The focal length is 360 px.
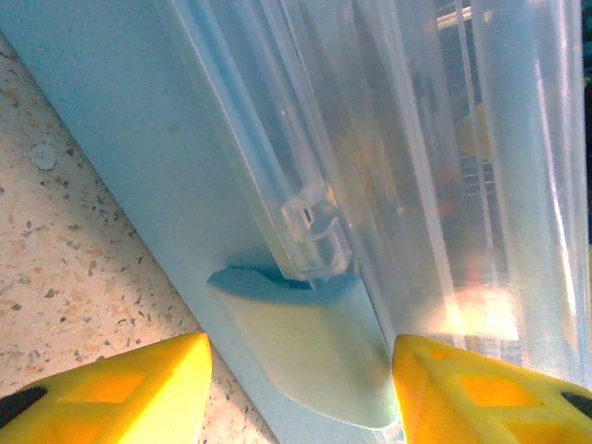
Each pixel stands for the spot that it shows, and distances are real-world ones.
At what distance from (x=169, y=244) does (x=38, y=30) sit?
0.07 metres

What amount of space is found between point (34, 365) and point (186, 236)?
56 mm

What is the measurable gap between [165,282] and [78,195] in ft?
0.14

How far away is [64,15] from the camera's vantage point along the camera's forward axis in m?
0.09

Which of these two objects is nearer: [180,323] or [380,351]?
[380,351]

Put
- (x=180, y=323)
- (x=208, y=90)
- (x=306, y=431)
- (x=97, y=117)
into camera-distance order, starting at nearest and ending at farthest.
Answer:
(x=208, y=90) → (x=97, y=117) → (x=180, y=323) → (x=306, y=431)

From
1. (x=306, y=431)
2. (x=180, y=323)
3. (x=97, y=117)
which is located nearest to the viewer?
(x=97, y=117)

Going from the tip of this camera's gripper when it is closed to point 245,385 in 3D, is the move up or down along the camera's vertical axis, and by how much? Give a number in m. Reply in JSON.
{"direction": "down", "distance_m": 0.039}

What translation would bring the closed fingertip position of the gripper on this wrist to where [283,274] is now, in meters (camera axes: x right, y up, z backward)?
(-0.005, 0.019, -0.012)

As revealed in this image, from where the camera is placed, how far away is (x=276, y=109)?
9.1 cm

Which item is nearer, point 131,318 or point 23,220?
point 23,220

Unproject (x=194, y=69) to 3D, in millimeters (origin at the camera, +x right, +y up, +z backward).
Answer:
(-24, 36, -86)

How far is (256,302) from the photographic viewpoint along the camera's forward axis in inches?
4.09

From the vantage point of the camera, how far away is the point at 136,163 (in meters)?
0.12

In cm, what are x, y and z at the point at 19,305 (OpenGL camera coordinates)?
(-7.6, -2.3, -9.8)

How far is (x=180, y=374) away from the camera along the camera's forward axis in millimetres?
73

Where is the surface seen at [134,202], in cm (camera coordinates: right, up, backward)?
(-5.5, 0.7, -12.2)

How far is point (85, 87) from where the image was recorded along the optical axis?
0.11 m

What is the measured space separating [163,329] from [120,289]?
0.02 metres

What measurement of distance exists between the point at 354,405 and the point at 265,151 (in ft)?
0.25

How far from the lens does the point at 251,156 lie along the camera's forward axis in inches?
3.71

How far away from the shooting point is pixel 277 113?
0.09 metres

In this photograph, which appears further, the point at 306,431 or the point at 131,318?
the point at 306,431

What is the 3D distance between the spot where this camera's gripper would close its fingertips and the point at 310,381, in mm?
20

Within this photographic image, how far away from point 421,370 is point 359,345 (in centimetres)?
2.4

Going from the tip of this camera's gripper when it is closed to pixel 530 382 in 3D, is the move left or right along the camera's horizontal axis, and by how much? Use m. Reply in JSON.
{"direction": "right", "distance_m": 0.042}

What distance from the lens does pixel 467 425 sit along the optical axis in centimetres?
5.4
